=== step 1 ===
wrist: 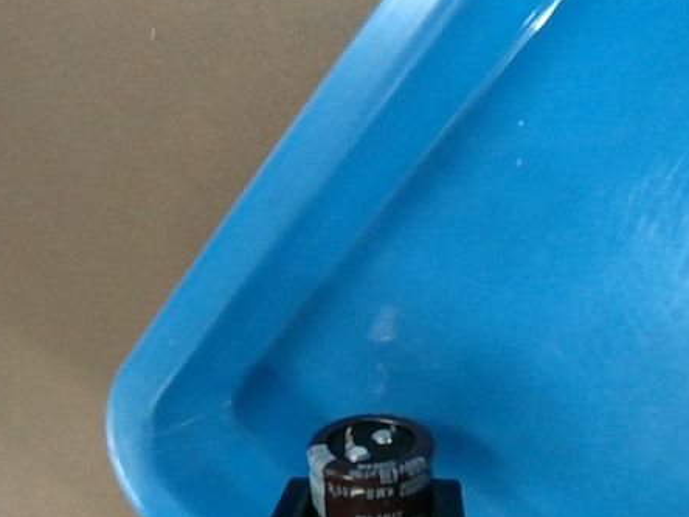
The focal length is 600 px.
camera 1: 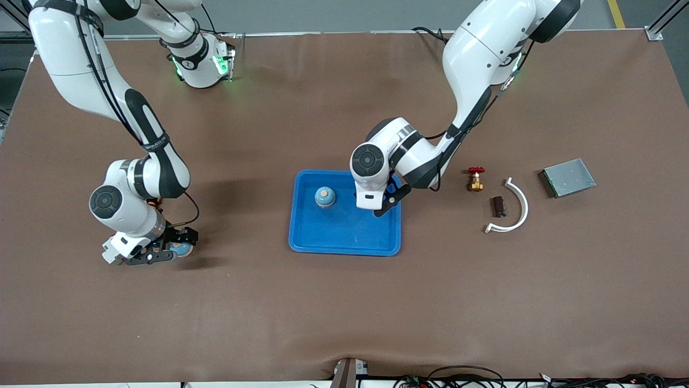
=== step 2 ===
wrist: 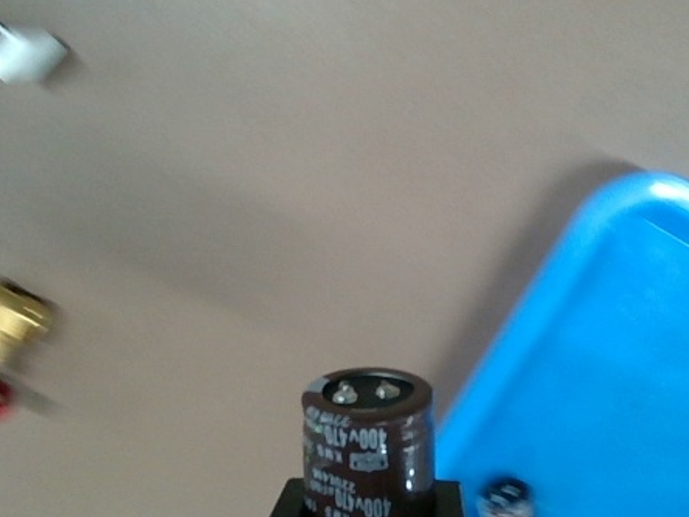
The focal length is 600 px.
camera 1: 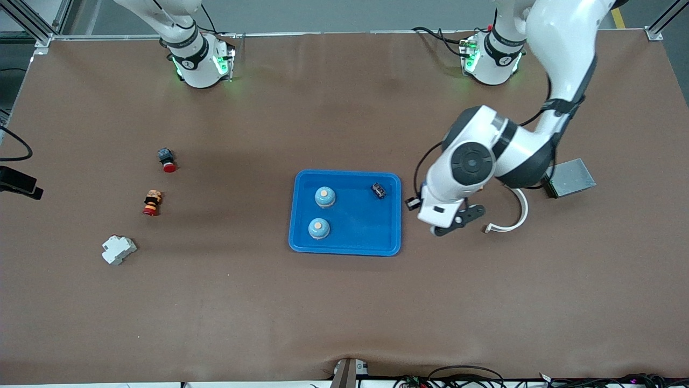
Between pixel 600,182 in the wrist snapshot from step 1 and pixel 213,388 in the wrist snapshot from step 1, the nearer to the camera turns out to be pixel 600,182 in the wrist snapshot from step 1.
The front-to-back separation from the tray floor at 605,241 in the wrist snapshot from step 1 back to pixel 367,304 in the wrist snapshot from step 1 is 0.023 metres.
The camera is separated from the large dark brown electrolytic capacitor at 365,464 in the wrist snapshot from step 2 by 0.127 metres.
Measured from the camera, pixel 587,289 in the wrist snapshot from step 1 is 0.147 metres away.
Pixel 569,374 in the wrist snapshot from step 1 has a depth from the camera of 0.152 metres.
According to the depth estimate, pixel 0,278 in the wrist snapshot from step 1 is 0.214 metres from the camera.
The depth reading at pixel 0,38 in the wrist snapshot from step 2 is 0.320 metres.
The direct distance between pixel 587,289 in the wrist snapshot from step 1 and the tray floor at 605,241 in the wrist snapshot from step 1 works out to 0.013 metres.
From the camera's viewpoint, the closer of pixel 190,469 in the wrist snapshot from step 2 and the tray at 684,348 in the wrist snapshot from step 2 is the tray at 684,348 in the wrist snapshot from step 2.
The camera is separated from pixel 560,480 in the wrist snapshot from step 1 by 0.157 metres.
